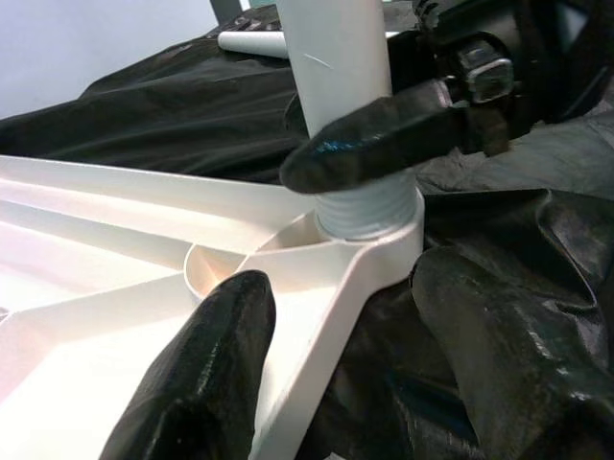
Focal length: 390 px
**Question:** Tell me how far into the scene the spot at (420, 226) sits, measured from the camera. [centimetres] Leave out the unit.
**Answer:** 16.3

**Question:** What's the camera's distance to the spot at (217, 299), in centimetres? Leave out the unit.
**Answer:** 8.0

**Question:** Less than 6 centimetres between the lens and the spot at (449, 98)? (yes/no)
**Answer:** No

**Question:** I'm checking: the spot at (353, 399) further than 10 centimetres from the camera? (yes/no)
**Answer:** Yes

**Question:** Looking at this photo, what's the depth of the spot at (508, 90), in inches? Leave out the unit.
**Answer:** 4.7

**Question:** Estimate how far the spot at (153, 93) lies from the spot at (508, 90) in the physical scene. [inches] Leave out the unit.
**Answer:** 15.8

